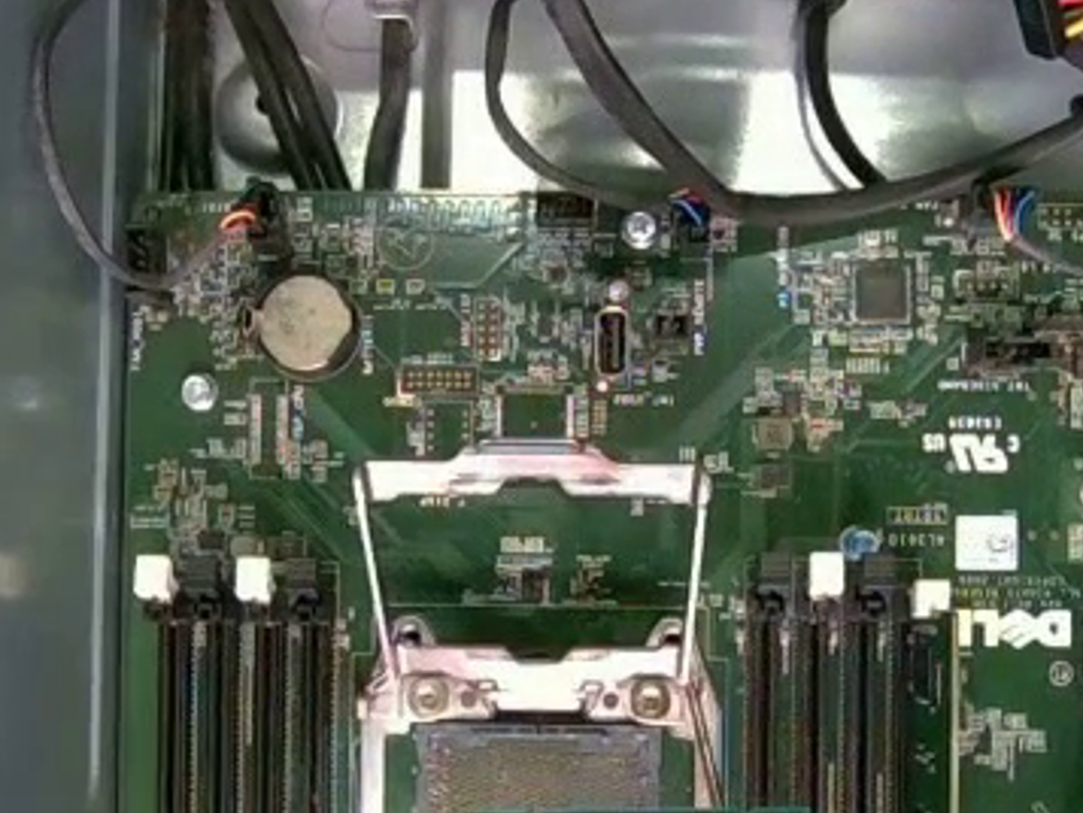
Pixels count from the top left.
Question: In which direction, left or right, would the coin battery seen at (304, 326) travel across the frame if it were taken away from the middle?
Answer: left

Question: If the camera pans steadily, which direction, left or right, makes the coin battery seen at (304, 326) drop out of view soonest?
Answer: right

